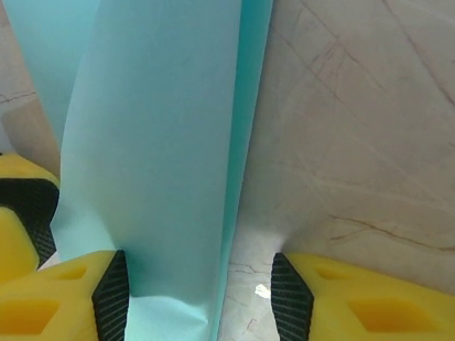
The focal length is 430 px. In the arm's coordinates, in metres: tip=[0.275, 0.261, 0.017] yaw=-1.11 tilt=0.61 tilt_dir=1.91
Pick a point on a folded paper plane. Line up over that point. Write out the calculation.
Folded paper plane: at (169, 96)
Spot straight below the gripper: (216, 256)
Gap right in the picture ≈ -0.009 m
Gap up in the picture ≈ 0.038 m
Picture right, in the arm's axes = (cos(yaw), sin(yaw)) = (cos(-1.11), sin(-1.11)) = (0.445, -0.896)
Picture up, in the arm's axes = (-sin(yaw), cos(yaw)) = (0.896, 0.445)
Move = gap right × picture right + gap up × picture up = -0.009 × (0.445, -0.896) + 0.038 × (0.896, 0.445) = (0.030, 0.025) m
Target = tip + move = (0.275, 0.261) + (0.030, 0.025) = (0.305, 0.286) m
Distance to move = √(0.030² + 0.025²) = 0.039 m
Lined up already (within 0.02 m)? 0.039 ≥ 0.02, so no
